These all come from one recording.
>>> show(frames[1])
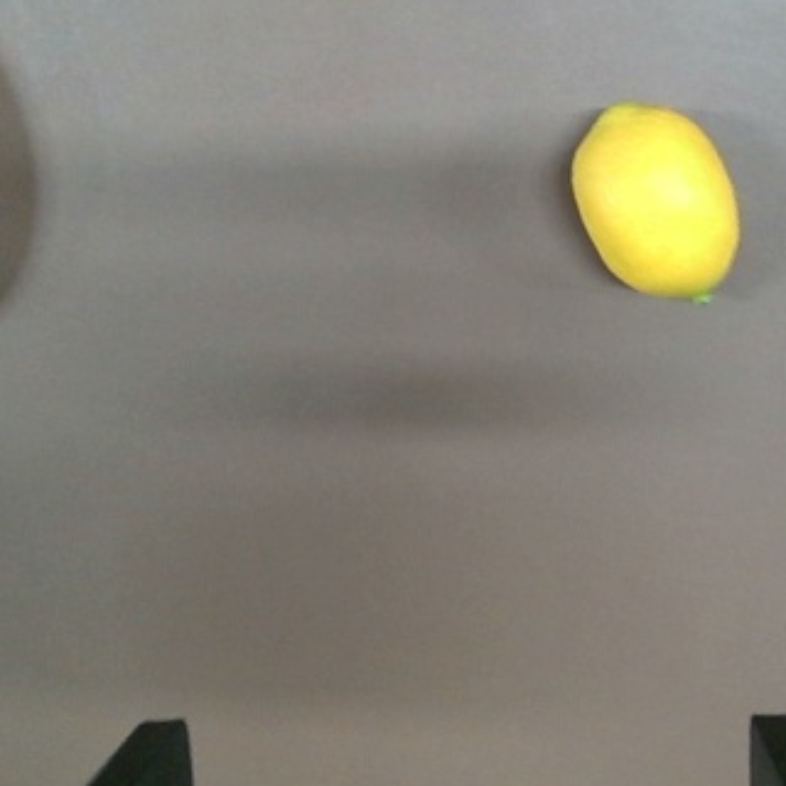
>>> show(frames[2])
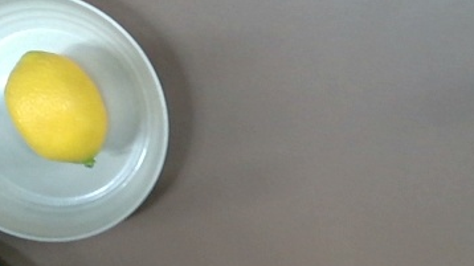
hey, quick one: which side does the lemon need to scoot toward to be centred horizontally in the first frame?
Left
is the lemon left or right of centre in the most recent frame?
Left
